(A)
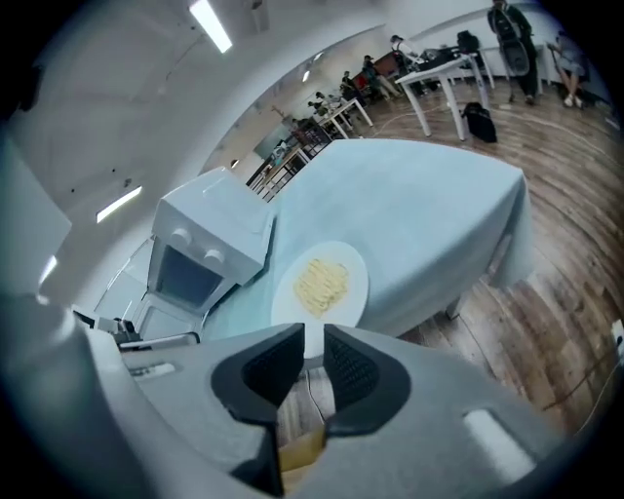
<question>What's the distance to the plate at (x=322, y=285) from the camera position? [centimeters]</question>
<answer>17.5</answer>
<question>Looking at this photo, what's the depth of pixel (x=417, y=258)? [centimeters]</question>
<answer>12.0</answer>
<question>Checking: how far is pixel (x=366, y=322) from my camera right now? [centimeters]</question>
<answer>13.6</answer>
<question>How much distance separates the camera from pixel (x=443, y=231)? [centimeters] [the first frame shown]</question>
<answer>11.1</answer>
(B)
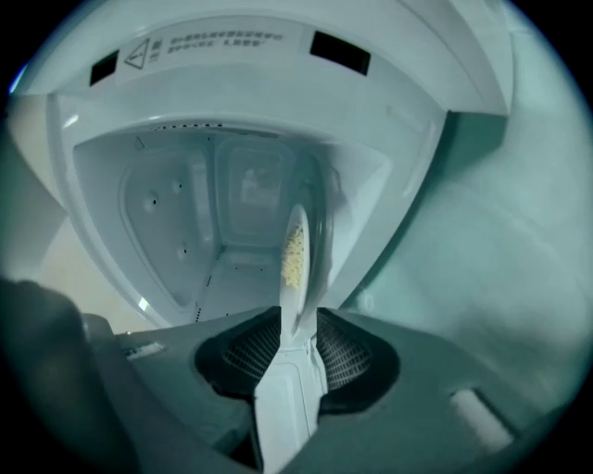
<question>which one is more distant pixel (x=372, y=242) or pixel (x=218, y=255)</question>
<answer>pixel (x=218, y=255)</answer>
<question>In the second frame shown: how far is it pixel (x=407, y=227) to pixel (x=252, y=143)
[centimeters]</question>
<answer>26.7</answer>
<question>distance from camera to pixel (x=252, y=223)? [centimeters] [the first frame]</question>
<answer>35.6</answer>
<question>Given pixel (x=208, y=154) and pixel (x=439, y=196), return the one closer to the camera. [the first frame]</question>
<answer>pixel (x=439, y=196)</answer>
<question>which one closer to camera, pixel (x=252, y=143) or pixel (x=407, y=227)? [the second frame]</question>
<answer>pixel (x=407, y=227)</answer>
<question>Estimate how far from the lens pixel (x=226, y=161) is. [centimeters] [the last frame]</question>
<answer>23.5</answer>
